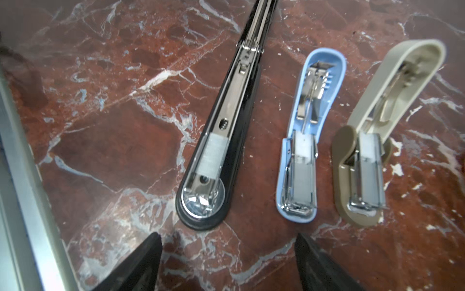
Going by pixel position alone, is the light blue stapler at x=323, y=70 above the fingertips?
Yep

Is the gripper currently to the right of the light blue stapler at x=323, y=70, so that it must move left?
Nope

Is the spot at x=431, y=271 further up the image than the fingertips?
Nope

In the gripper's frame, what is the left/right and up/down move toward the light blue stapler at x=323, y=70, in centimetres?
right: 7.0, up: 8.1

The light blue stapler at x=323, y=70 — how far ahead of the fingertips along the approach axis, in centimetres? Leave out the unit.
6.4

